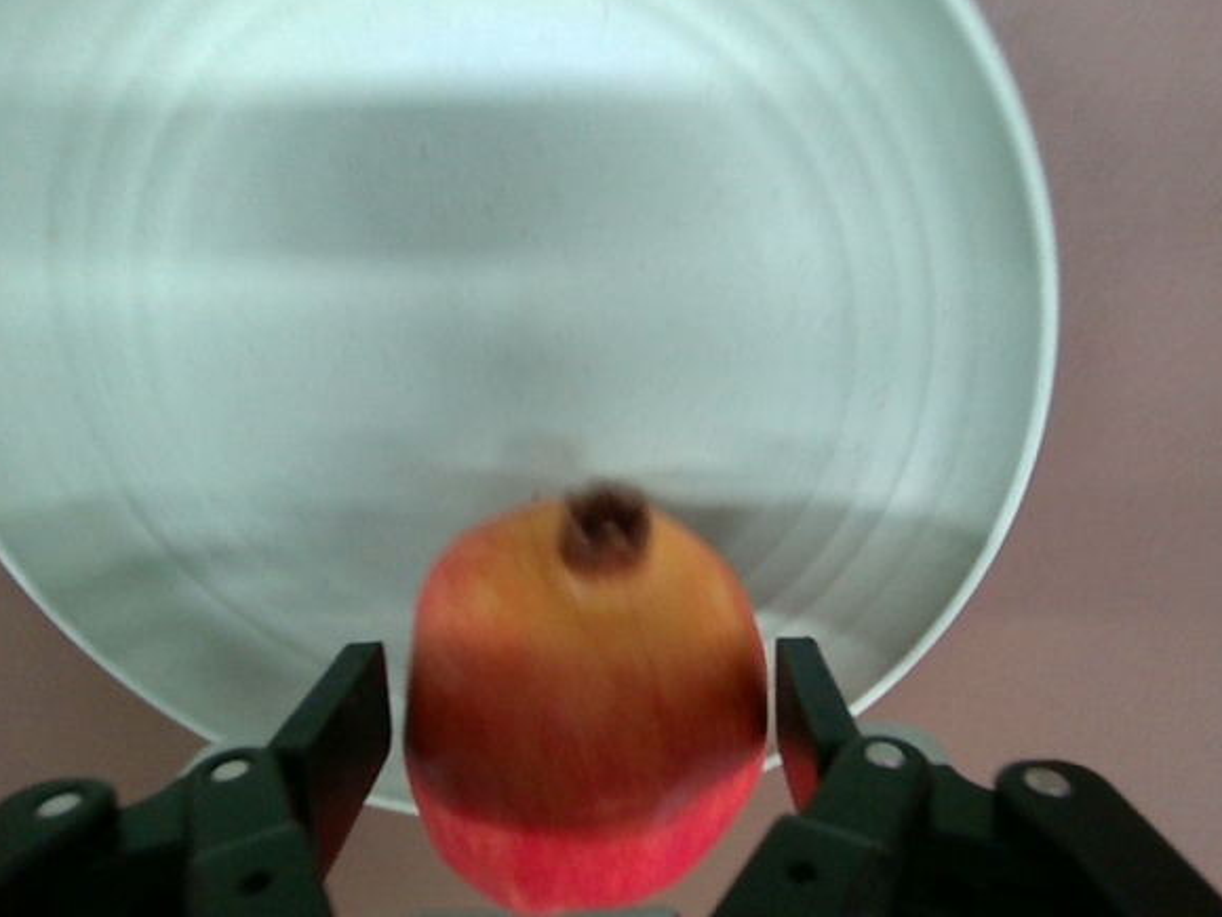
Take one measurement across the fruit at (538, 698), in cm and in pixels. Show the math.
Actual span ≈ 6.5 cm
Endpoints: (409, 698), (765, 698)
Span in pixels = 765 - 409 = 356 px
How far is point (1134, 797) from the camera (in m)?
0.220
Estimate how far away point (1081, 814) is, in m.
0.101
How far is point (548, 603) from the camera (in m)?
0.143
